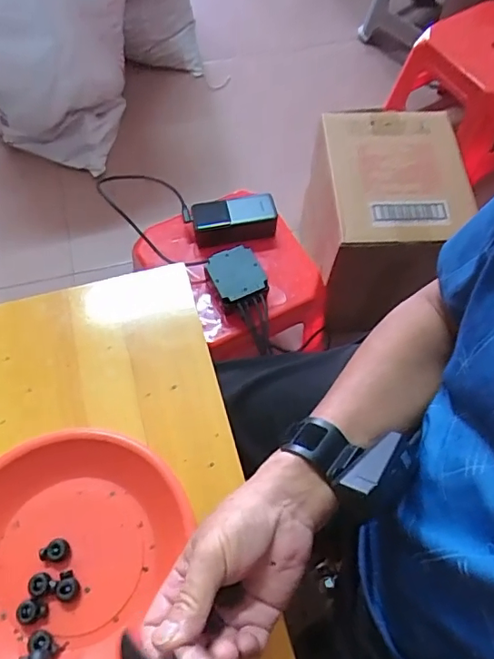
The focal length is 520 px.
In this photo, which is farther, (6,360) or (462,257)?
(6,360)

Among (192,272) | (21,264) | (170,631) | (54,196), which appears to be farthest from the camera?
(54,196)

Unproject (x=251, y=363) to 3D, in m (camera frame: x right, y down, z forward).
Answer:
(0.006, 0.039, 0.588)

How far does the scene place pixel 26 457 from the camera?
16.96 inches

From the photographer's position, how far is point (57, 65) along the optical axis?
3.343 ft

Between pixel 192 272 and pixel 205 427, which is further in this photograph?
pixel 192 272

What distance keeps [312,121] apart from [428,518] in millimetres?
1144

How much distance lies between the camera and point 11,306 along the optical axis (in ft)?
1.66

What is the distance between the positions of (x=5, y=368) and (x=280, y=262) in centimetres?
44.2

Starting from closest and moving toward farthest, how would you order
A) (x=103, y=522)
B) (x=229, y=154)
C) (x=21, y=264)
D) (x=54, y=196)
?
1. (x=103, y=522)
2. (x=21, y=264)
3. (x=54, y=196)
4. (x=229, y=154)

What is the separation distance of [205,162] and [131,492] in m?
1.01

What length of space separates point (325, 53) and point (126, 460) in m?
1.08

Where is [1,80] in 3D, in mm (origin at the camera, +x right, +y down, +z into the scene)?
(-473, -480, 994)

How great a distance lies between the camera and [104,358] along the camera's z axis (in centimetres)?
49.5

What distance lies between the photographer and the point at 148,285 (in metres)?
0.52

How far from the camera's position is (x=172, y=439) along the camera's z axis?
18.13 inches

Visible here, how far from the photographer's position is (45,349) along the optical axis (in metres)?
0.49

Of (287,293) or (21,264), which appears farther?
(21,264)

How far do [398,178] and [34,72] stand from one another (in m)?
0.72

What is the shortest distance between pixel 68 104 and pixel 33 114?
8.3 centimetres

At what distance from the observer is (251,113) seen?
1240 millimetres

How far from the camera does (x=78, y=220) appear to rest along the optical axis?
1.21 m

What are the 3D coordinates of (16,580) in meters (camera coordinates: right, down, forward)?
(-0.184, 0.201, 0.414)
